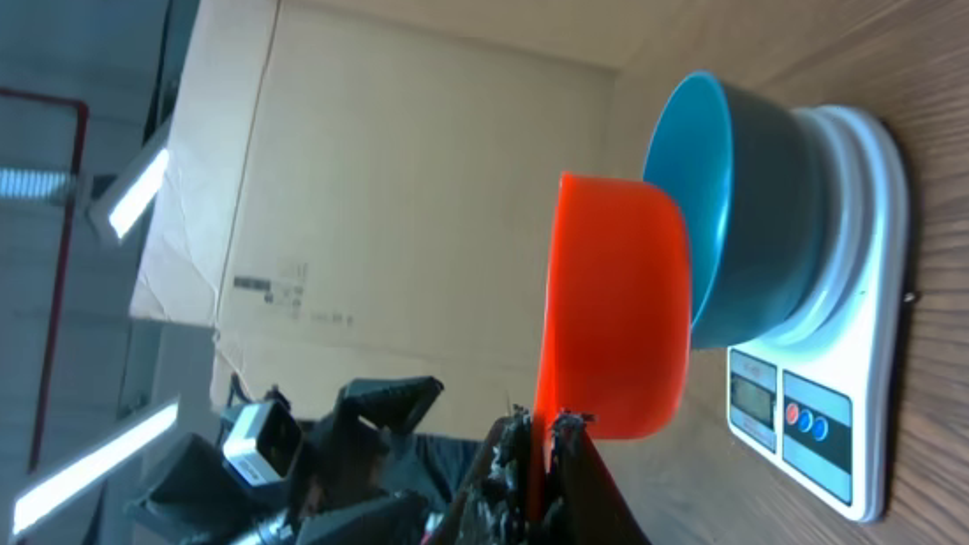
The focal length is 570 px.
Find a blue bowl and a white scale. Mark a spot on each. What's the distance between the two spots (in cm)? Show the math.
Blue bowl: pixel (732, 163), depth ≈ 26.6 cm
White scale: pixel (807, 373), depth ≈ 32.3 cm
Gap across the image ≈ 12.7 cm
Depth gap = 32.3 - 26.6 = 5.7 cm
Distance = √(gap across the image² + depth gap²) = √(12.7² + 5.7²) = 13.9 cm
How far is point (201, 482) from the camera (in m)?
0.409
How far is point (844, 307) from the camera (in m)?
0.297
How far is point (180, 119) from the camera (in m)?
1.056
